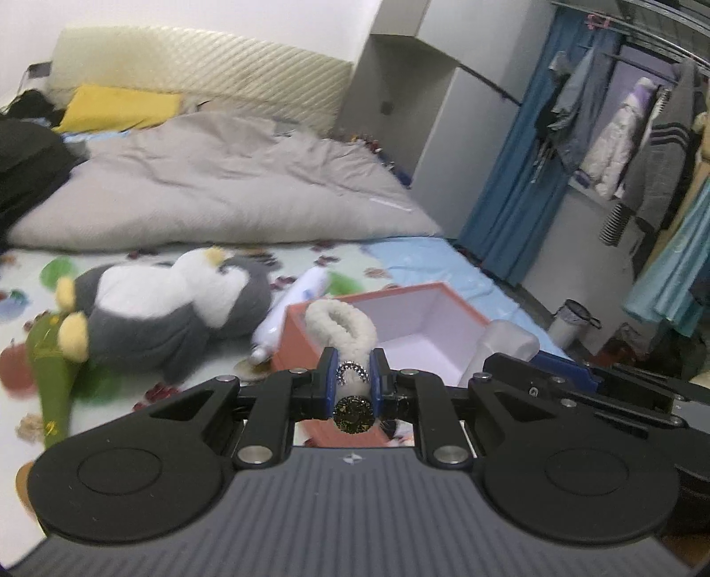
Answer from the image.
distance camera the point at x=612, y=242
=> The camera is 132.3 cm from the point at x=612, y=242.
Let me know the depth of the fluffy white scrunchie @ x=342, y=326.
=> Roughly 17.9 cm.
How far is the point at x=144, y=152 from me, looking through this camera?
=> Close to 78.4 cm.
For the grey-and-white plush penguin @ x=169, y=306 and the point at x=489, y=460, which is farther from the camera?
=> The grey-and-white plush penguin @ x=169, y=306 is the farther one.
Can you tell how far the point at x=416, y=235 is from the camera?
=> The point at x=416, y=235 sits about 105.2 cm away.
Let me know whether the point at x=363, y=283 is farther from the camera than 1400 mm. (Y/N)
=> N.
